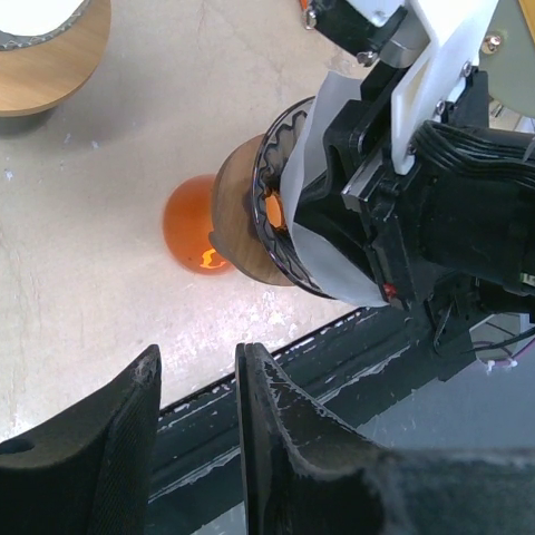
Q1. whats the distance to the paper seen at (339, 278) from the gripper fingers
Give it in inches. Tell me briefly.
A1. About 3.9 inches.

